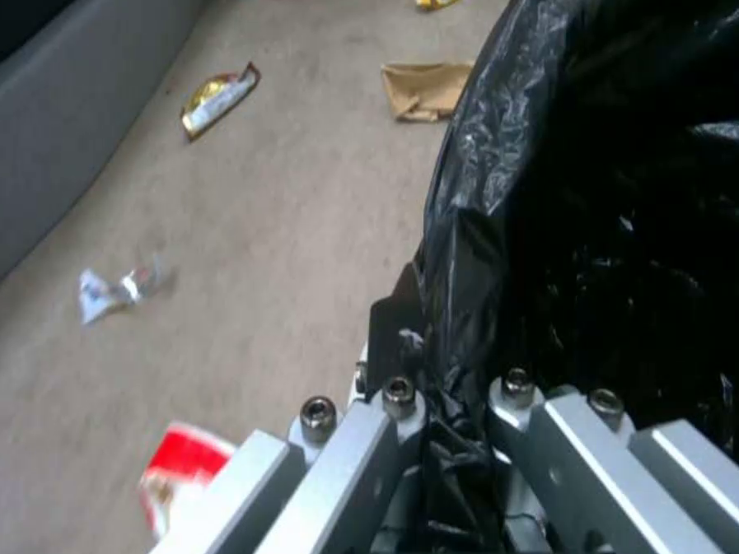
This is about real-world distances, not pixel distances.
Q: Work out how far the point at (307, 167) is from the point at (320, 227). No need to be exact. Answer in a sentence.
A: A string stretched from the point at (307, 167) to the point at (320, 227) would measure 126 mm.
Q: From where this photo was taken, how far away is the point at (253, 48)? No need to be exact. Answer in a sentence.
A: The scene depth at the point at (253, 48) is 967 mm.
Q: Tell me if the point at (81, 458) is farther away than the point at (459, 161).
A: yes
Q: Is the point at (320, 227) less than 1000 mm away from where the picture was taken?
A: yes
Q: For this image, determine the depth of the point at (285, 99). No need to be exact. Answer in a sentence.
A: In camera coordinates, the point at (285, 99) has a depth of 845 mm.
